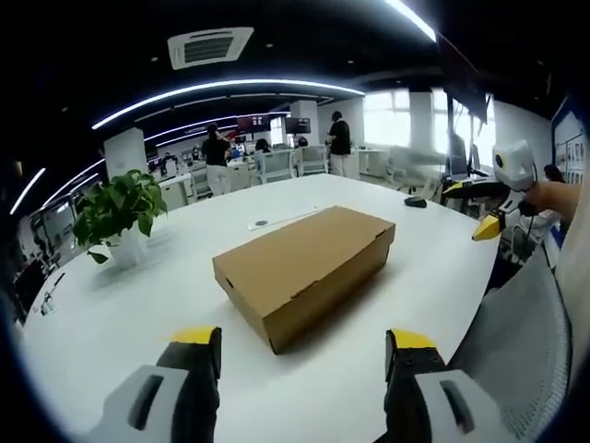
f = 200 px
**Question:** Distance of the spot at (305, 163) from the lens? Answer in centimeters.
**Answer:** 313.4

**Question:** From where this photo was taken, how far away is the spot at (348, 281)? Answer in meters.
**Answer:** 0.288

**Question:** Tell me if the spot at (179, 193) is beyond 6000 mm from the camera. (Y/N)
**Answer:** N

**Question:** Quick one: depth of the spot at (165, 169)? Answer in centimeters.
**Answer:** 403.0

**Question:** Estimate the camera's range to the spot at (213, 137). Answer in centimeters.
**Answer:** 226.1

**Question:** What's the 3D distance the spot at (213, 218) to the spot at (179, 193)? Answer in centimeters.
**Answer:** 252.7

